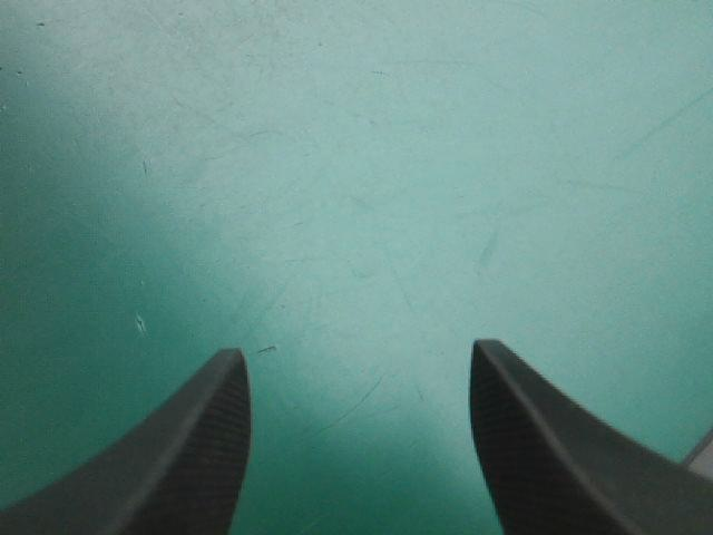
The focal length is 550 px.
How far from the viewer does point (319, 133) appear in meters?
0.238

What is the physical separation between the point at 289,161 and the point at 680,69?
17.5 cm

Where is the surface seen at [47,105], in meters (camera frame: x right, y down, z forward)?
(-0.132, -0.059, 0.242)

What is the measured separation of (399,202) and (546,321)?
0.243 feet

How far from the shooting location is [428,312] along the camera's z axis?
21.5 cm

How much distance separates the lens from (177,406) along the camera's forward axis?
9.2 centimetres

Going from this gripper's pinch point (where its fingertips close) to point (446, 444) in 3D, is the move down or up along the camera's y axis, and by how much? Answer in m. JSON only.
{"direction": "down", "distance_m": 0.043}

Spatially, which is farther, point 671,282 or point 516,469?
point 671,282

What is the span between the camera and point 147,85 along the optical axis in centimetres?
24.5

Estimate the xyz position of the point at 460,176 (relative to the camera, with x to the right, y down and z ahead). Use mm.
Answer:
(45, -27, 231)

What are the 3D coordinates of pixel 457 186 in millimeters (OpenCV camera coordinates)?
(44, -22, 230)

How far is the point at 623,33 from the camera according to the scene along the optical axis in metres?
0.249

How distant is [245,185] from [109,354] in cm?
8.4

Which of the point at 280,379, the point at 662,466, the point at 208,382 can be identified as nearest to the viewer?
the point at 662,466

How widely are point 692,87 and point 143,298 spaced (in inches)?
9.73

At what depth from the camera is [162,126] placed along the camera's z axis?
0.784ft

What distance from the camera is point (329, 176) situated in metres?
0.232

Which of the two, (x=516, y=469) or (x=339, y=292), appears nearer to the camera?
(x=516, y=469)

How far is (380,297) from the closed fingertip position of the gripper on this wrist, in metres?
0.098

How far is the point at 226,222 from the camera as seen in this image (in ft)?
0.743

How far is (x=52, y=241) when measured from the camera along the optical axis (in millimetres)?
225

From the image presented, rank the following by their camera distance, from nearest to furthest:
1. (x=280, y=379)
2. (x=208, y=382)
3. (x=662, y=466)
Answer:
(x=662, y=466) < (x=208, y=382) < (x=280, y=379)

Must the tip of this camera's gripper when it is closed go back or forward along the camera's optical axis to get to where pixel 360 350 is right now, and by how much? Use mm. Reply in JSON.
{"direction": "forward", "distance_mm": 91}

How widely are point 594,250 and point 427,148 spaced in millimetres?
79

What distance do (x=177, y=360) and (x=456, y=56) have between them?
0.573 feet

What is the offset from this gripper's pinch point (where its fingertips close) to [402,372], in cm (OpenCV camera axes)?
(1.8, 1.9, 8.9)

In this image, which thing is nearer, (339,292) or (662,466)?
(662,466)
